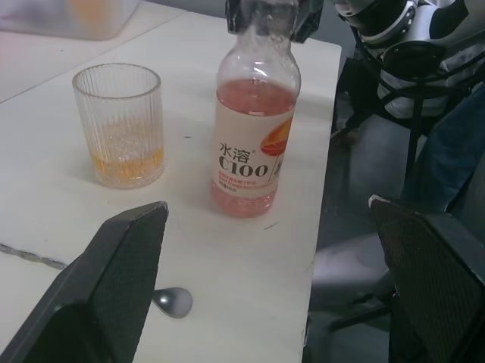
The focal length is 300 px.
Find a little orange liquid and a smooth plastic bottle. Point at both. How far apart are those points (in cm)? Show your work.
Little orange liquid: at (253, 97), depth: about 19.6 cm
Smooth plastic bottle: at (258, 77), depth: about 19.2 cm
Difference across the image: about 1.3 cm
Depth difference = 19.6 - 19.2 = 0.4 cm
Total distance = sqrt(difference across the image^2 + depth difference^2) = sqrt(1.3^2 + 0.4^2) = 1.4 cm
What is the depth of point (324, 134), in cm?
38.8
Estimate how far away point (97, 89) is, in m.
0.25
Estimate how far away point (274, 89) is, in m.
0.20
